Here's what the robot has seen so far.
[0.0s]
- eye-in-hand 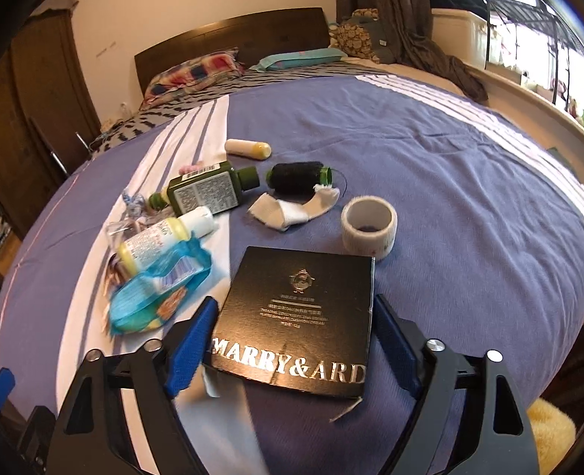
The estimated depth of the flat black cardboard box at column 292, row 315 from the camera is 10.0 cm.
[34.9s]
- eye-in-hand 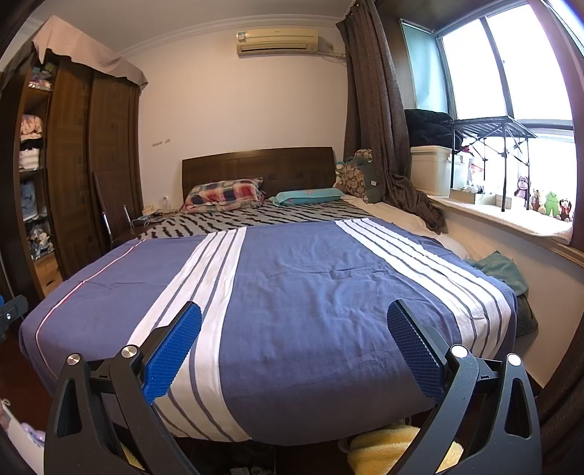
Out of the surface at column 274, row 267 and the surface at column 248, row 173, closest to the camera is the surface at column 274, row 267.
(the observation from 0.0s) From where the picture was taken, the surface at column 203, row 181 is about 18.2 cm away.
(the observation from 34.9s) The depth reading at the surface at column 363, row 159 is 181.0 cm.
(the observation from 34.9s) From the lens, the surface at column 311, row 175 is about 216.1 cm away.
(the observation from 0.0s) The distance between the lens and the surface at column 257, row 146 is 25.4 cm.
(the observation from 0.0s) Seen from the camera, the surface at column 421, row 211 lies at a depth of 15.8 cm.
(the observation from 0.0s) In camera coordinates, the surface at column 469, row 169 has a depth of 19.7 cm.
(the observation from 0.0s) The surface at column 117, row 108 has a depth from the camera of 130.0 cm.
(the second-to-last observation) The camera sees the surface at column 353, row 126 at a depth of 30.4 cm.
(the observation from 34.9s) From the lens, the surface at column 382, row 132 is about 145.6 cm away.
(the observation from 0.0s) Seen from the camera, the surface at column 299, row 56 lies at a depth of 109.4 cm.
